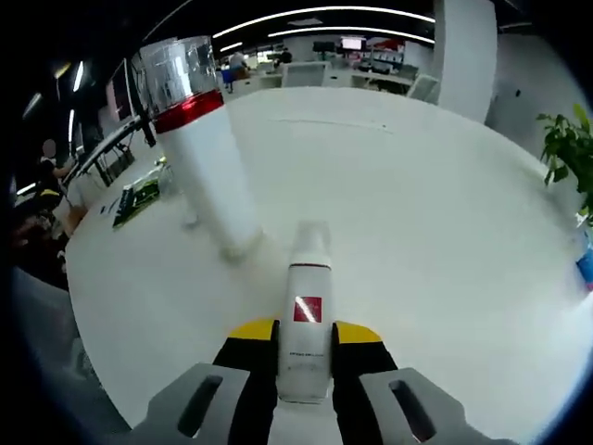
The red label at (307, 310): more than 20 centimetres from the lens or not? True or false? false
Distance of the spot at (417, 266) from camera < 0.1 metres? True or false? false
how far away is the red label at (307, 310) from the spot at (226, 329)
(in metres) Just about 0.072 metres.
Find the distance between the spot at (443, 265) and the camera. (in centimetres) 14.6 centimetres, roughly.
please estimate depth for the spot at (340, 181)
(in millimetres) Depth: 232 millimetres.
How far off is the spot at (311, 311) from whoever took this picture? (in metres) The spot at (311, 311) sits about 0.103 metres away.
